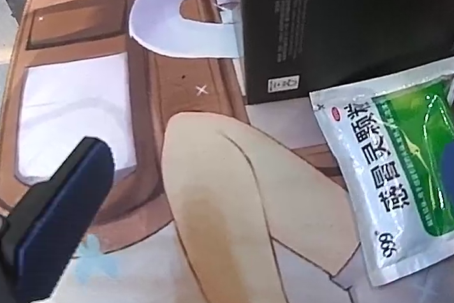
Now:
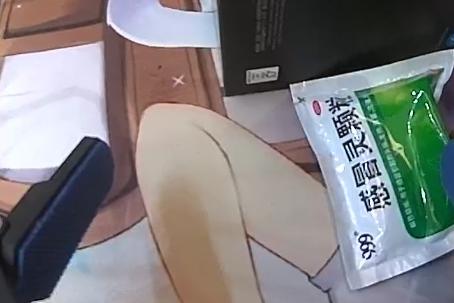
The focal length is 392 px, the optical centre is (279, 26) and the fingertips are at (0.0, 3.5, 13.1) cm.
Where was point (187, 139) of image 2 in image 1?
[212, 146]
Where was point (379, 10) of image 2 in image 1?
[394, 20]
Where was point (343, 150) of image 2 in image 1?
[362, 154]
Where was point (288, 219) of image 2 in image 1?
[310, 220]
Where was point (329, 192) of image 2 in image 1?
[350, 194]
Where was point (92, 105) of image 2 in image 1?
[116, 114]
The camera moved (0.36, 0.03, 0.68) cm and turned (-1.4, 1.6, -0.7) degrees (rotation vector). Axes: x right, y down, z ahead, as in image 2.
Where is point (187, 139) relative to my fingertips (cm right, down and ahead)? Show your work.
Match in image 1: (212, 146)
Lens distortion: too large to triangulate
Depth ≈ 14.4 cm
Right of the camera ≈ -3.5 cm
Down from the camera ≈ 4.4 cm
Offset = (right, down, depth) - fingertips = (-3.5, 4.4, 14.4) - (0.0, 3.5, 13.1) = (-3.5, 0.9, 1.3) cm
Between the fingers? maybe
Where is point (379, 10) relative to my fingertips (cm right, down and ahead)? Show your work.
Match in image 1: (394, 20)
Lens distortion: small
Without the rotation = (394, 20) rotated by (1.4, -1.6, 0.7) degrees = (382, 12)
Parallax in x = 382 - 379 = 3 px, too small to triangulate
Depth ≈ 13.7 cm
Right of the camera = (x - centre x) × depth / focal length = (379 - 279) × 13.7 / 392 = 3.5 cm
Down from the camera = (y - centre y) × depth / focal length = (10 - 26) × 13.7 / 392 = -0.6 cm
Offset = (right, down, depth) - fingertips = (3.5, -0.6, 13.7) - (0.0, 3.5, 13.1) = (3.5, -4.1, 0.6) cm
Between the fingers? no
